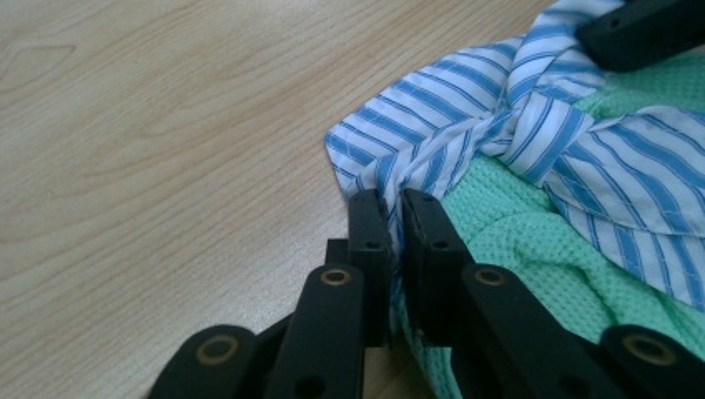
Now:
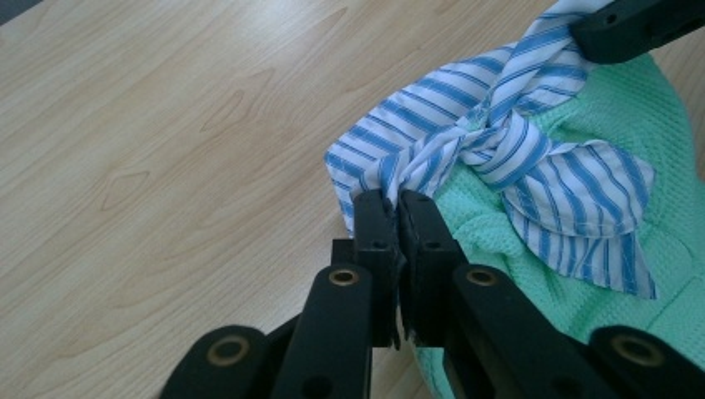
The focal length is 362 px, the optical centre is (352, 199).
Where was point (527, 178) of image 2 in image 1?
moved
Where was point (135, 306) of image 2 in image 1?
[26, 243]
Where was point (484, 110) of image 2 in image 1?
moved
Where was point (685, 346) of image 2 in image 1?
out of view
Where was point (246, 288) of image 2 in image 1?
[206, 233]
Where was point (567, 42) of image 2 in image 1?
moved
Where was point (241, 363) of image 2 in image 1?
on the gripper
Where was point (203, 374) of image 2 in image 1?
on the gripper
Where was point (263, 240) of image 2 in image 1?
[240, 164]
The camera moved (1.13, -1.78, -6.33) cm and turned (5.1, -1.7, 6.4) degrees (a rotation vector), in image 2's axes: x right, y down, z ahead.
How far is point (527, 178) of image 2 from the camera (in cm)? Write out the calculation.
Match in image 1: it moved, so can't triangulate
Estimated depth ≈ 10.8 cm
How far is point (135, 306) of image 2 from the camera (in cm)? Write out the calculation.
Match in image 1: (26, 243)
Lens distortion: small
Corrected for the turn = (26, 243) rotated by (-5.1, 1.7, -6.4) degrees = (48, 310)
Shift in x = 48 - 135 = -87 px
Pixels from centre = 48 - 352 = -304 px
Depth = (focal length · move right - pixels from centre · move ahead) / shift = (362 · 1.13 - (-304) · (-6.33)) / (-87) = (409.06 - 1924.32) / (-87) = -1515.26 / (-87) = 17.4 cm
